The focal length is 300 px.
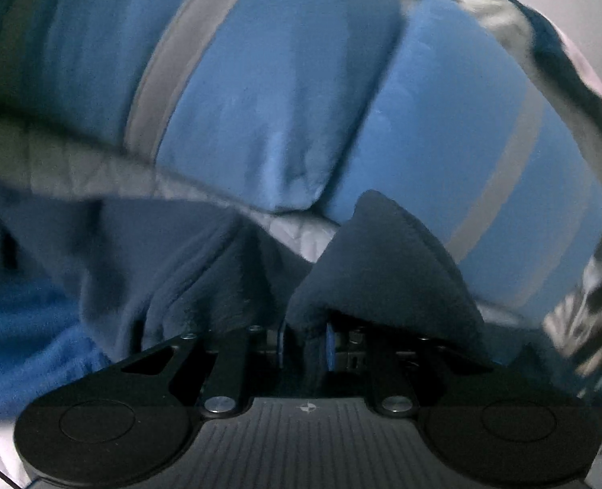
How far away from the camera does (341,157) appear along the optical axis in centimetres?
33.9

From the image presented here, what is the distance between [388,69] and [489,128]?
14.9 cm

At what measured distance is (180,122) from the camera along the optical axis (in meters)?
0.271

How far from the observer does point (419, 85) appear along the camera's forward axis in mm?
284

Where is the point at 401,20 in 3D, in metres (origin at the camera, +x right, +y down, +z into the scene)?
(0.119, -0.271, 0.270)

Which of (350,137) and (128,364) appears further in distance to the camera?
(350,137)

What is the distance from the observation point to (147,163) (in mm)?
261

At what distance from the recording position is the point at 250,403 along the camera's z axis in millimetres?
61

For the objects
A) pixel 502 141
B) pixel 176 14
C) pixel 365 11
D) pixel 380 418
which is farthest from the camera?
pixel 502 141

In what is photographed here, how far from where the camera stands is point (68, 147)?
21.7 cm

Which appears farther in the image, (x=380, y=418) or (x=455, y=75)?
(x=455, y=75)

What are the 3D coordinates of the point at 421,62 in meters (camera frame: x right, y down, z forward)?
(0.136, -0.208, 0.274)

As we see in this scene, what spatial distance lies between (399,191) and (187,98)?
26.2cm

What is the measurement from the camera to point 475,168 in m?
0.326

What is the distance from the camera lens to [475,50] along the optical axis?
0.265 m

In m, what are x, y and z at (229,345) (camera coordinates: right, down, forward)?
(-0.021, 0.030, 0.084)

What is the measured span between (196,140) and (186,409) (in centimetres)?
28.5

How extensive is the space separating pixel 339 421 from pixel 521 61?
599 millimetres

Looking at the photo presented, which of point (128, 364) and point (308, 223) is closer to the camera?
point (128, 364)

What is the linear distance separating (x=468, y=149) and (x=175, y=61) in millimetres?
341

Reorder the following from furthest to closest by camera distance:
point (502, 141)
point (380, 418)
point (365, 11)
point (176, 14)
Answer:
point (502, 141), point (365, 11), point (176, 14), point (380, 418)

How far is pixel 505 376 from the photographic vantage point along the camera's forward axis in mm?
59

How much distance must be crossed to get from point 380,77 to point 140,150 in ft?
0.897
